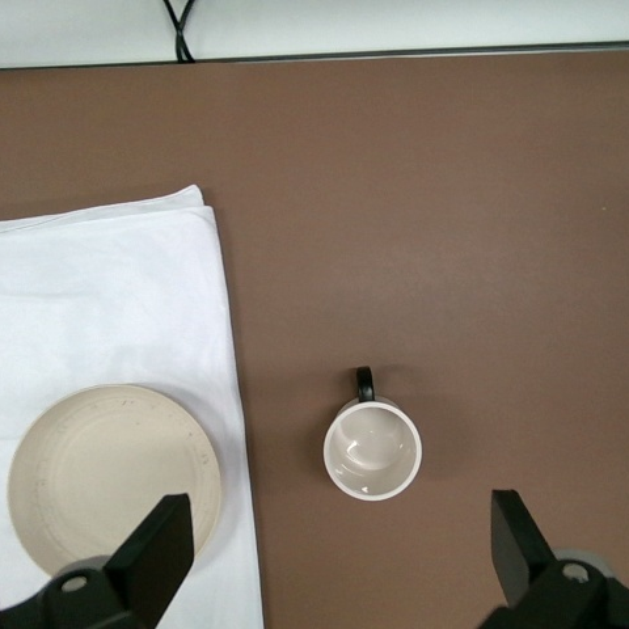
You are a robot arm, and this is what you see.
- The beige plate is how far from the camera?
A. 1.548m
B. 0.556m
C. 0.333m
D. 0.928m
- B
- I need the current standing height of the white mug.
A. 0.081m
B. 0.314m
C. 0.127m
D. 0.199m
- A
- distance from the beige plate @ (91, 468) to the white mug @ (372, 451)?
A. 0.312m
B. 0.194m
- A
